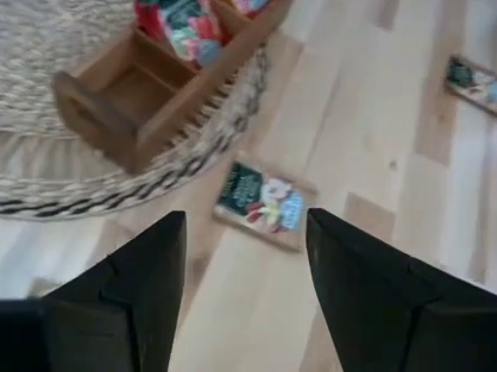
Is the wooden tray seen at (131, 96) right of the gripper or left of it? left
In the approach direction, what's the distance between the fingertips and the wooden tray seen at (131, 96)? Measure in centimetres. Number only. 22.3
